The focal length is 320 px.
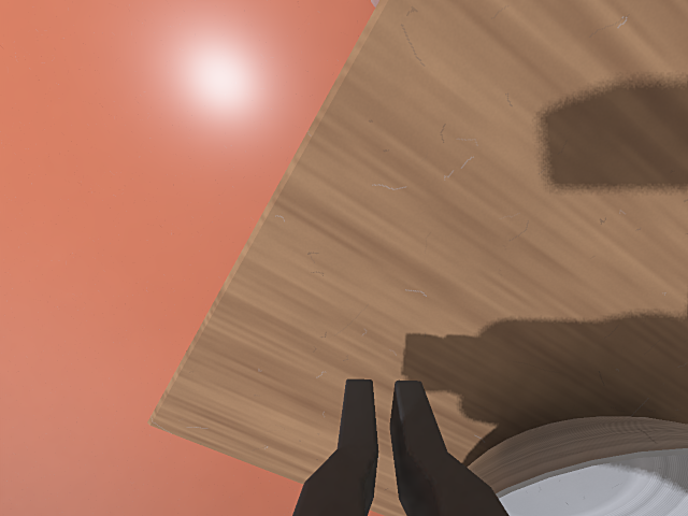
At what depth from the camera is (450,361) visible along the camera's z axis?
0.436 feet

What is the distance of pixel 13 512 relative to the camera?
1573 mm

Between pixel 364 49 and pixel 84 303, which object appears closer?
pixel 364 49

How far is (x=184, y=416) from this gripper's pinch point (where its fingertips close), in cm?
10.2

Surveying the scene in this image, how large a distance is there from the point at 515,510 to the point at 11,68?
1.185 m

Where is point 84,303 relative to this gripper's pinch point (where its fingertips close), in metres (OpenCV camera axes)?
(-0.843, 0.099, 0.927)

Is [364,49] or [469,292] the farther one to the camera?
[469,292]

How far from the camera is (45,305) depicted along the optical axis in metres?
1.036

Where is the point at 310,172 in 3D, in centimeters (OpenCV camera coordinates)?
(-1.1, -2.7, 10.0)

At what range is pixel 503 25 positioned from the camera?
0.083 metres

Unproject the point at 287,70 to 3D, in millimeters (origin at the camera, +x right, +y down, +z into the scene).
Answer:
(-130, -431, 739)

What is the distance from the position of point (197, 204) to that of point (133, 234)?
0.220 meters

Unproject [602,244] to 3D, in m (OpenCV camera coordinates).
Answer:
(0.088, -0.005, 0.109)

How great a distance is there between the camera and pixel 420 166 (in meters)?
0.099

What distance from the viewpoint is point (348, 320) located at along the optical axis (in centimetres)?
12.5

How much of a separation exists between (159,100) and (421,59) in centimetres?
88.7

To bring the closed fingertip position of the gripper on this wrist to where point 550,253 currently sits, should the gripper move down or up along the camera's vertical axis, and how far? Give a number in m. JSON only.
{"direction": "up", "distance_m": 0.049}

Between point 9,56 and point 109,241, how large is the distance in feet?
1.526

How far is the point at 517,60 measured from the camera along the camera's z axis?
0.087m

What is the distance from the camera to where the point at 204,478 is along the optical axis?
4.688 ft

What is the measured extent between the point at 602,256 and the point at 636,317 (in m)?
0.034

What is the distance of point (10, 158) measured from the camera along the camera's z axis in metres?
0.835

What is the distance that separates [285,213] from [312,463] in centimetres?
13.3

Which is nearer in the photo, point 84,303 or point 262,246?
point 262,246

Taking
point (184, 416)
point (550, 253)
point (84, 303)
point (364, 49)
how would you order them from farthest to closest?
point (84, 303) → point (184, 416) → point (550, 253) → point (364, 49)

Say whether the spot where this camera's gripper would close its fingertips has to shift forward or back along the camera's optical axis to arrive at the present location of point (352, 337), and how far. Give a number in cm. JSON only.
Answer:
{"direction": "forward", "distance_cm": 2.5}

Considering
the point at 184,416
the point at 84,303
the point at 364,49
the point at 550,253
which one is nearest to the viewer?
the point at 364,49
